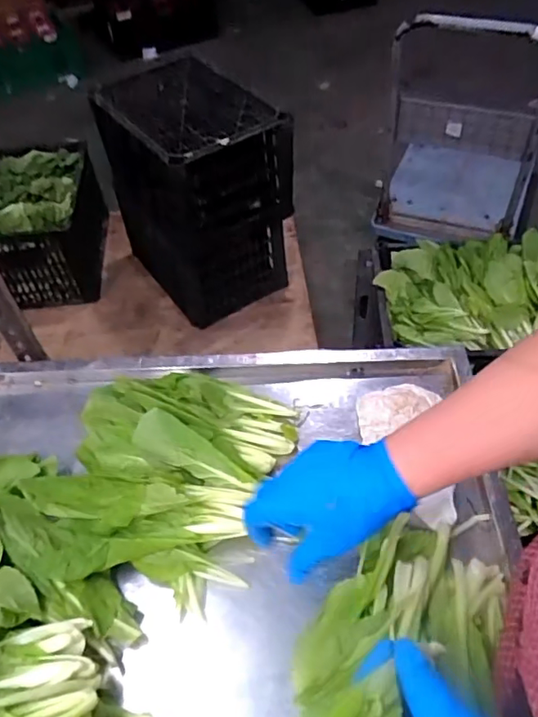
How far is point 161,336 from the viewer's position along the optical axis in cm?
157.7

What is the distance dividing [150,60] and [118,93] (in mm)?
1297

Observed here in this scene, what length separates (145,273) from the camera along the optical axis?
1.677 meters

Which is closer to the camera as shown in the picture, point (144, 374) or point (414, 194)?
point (144, 374)

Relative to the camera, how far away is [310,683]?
425mm

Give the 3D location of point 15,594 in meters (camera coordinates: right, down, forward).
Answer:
(-0.221, 0.207, 0.470)

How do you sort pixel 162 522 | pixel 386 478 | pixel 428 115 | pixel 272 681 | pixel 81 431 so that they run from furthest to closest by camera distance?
pixel 428 115
pixel 81 431
pixel 162 522
pixel 272 681
pixel 386 478

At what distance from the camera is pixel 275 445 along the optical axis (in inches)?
23.50

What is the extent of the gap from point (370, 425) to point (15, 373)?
0.423 m

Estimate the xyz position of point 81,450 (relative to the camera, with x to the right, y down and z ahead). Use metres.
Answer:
(-0.200, 0.100, 0.591)

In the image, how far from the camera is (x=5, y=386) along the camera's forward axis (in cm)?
68.5

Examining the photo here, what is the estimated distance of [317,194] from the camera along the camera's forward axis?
6.150 feet

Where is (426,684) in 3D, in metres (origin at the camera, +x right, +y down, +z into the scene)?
(0.097, 0.202, 0.323)

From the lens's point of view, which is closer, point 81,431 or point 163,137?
point 81,431

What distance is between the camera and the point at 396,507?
41.0cm

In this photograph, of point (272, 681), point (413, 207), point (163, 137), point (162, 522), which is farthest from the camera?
point (413, 207)

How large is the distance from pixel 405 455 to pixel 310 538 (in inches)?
3.88

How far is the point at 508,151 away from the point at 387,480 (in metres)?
1.462

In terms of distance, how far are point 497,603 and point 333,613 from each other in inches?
5.98

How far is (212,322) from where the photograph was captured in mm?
1585

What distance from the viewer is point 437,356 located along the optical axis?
66.5 cm

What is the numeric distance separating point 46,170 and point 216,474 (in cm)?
128.8

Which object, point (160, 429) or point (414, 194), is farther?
point (414, 194)
